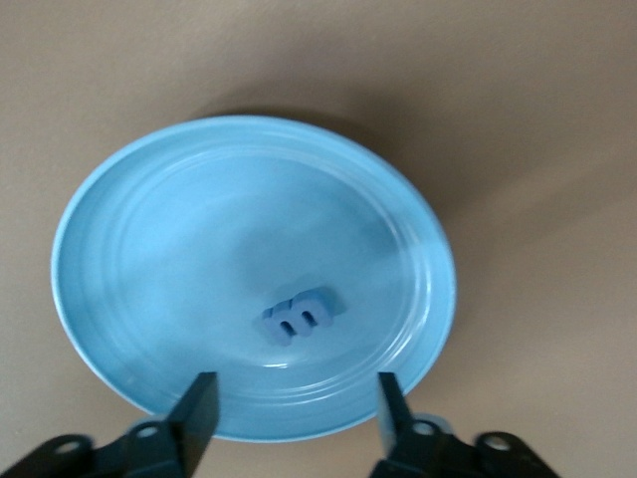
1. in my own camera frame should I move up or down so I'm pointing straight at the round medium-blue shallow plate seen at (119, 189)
Up
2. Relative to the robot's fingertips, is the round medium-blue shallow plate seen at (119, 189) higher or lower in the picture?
Higher
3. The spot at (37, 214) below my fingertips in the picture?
No
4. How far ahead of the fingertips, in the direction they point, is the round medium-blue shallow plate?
13mm
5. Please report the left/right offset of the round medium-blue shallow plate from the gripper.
Left: 79mm
